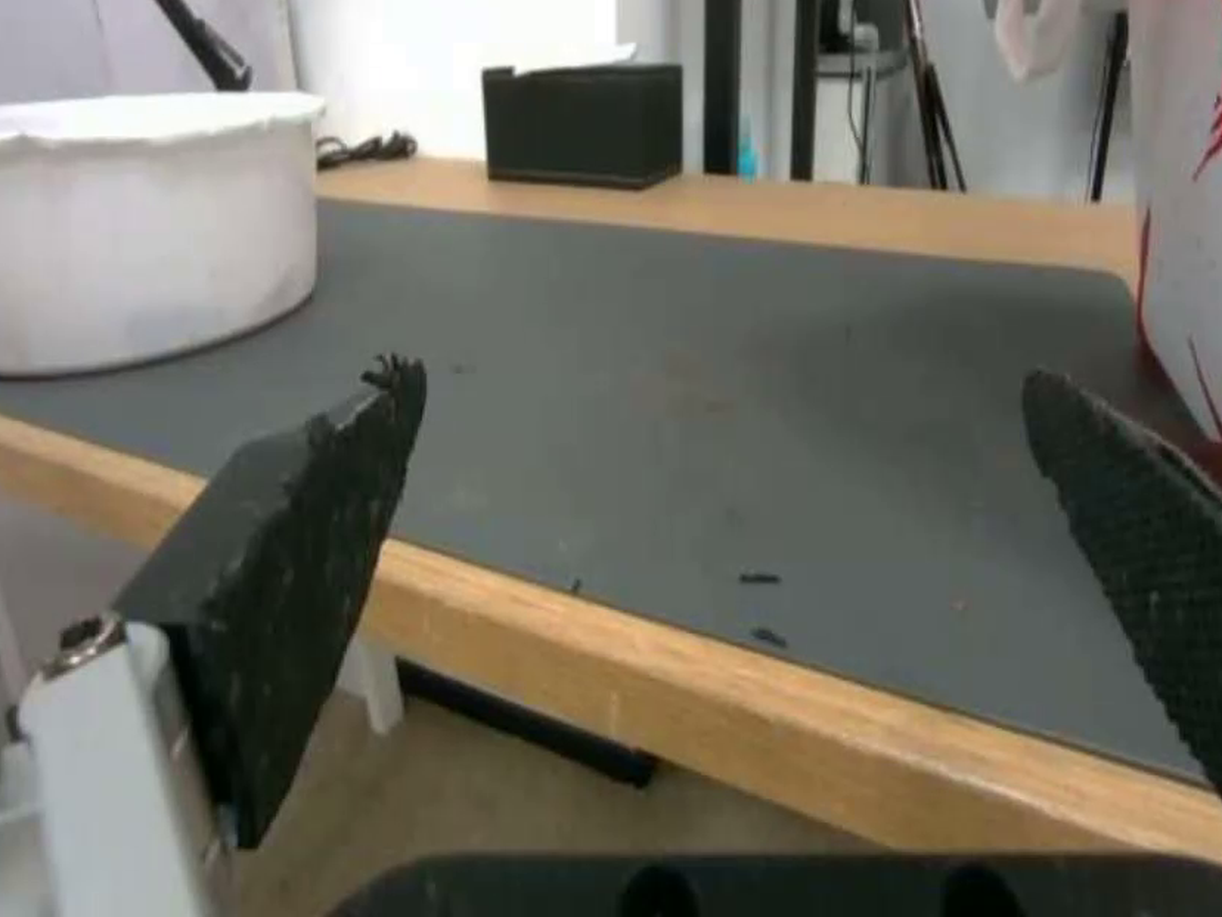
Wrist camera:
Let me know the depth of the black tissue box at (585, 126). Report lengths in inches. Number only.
30.7
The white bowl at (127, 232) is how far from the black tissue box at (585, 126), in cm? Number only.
48.7
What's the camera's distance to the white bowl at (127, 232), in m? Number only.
0.356
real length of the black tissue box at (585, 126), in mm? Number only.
226
